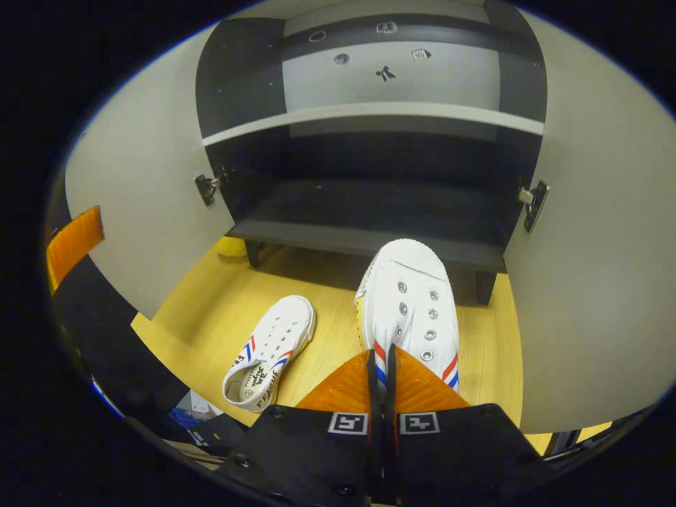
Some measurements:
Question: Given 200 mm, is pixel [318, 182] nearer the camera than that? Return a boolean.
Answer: False

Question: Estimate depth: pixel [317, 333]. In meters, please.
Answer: 0.321 m.

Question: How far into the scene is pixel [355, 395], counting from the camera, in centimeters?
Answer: 8.5 cm.

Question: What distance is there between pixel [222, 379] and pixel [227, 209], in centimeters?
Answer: 32.2 cm.

